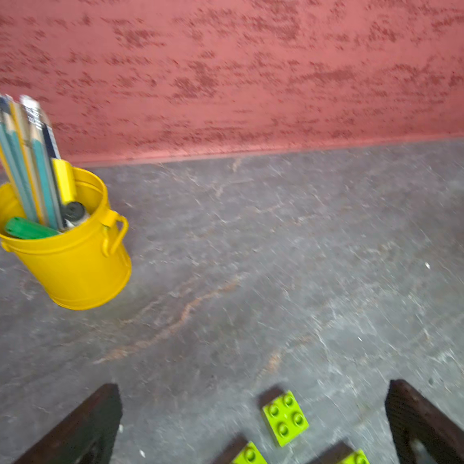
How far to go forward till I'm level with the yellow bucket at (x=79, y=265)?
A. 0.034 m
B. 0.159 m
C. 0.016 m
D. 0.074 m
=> B
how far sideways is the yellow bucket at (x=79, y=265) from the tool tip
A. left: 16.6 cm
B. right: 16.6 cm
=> A
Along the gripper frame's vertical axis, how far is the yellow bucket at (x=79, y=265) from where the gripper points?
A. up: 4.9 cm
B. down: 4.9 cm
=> B
